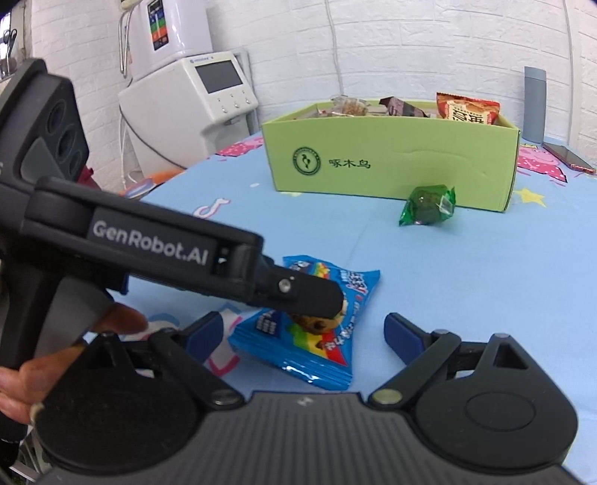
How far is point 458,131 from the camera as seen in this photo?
0.215 meters

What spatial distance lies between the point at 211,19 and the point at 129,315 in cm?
102.4

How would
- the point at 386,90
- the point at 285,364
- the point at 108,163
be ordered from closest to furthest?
the point at 285,364 < the point at 386,90 < the point at 108,163

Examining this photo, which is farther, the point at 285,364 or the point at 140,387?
the point at 285,364

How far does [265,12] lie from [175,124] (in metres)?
0.447

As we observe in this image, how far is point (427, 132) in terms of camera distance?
0.230 metres

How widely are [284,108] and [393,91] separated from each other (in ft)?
1.133

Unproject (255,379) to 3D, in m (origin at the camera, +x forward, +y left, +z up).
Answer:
(0.146, 0.031, -0.076)

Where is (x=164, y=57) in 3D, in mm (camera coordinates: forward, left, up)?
(594, 425, 563)

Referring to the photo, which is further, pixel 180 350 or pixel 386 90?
pixel 386 90

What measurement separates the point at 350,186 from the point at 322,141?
0.059 m

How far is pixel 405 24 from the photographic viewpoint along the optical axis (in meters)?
0.508

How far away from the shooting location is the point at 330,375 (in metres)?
0.132

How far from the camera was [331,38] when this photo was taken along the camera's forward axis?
1.999 feet

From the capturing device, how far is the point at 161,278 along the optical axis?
0.226 ft

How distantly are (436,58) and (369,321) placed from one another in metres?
0.706

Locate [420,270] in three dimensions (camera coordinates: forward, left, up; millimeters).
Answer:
(197, -85, -17)

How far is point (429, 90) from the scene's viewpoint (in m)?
0.594

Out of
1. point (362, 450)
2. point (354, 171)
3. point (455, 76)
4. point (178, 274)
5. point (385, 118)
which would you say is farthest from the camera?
point (455, 76)

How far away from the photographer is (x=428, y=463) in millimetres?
34

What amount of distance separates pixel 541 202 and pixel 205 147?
784 millimetres

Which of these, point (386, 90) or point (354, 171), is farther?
point (386, 90)

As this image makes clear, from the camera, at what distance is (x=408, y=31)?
1.694 feet
